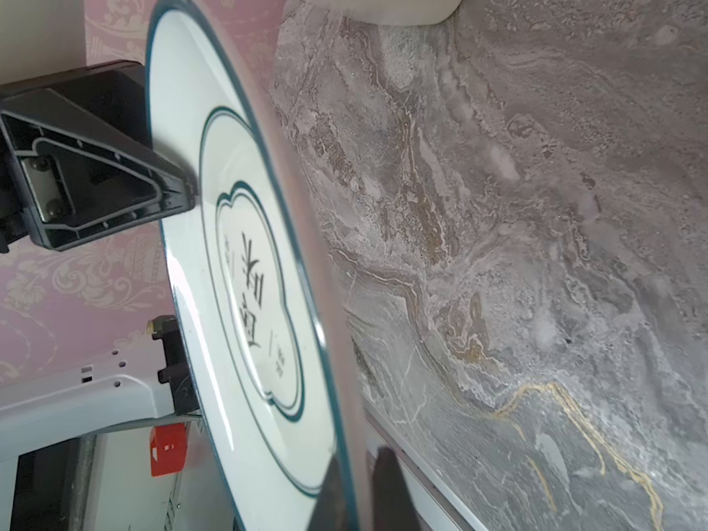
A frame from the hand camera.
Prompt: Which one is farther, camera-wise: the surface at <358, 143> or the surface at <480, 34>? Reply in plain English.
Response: The surface at <358, 143>, by depth.

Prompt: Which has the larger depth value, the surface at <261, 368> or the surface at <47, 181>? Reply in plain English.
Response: The farther one is the surface at <47, 181>.

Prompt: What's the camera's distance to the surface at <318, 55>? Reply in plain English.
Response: Close to 539 mm.

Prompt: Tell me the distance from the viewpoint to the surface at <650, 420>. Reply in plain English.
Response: Looks like 239 mm.

